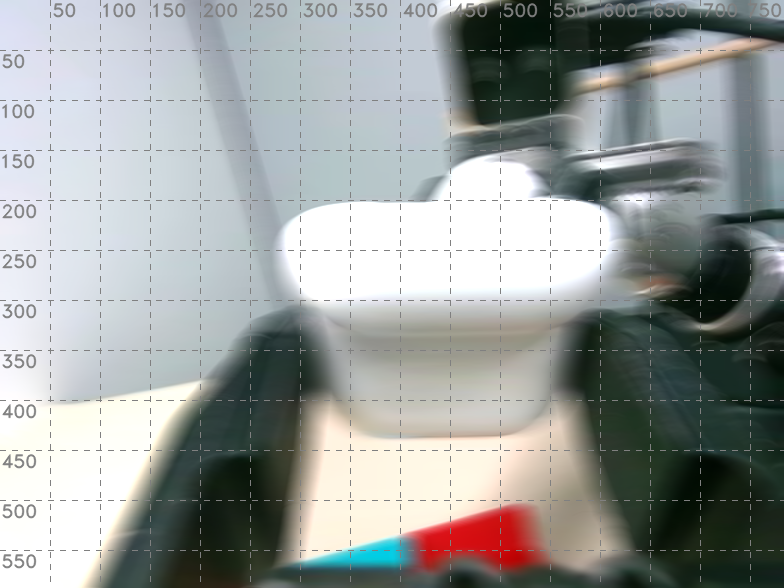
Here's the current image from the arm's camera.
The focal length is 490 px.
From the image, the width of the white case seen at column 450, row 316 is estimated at 5 centimetres.
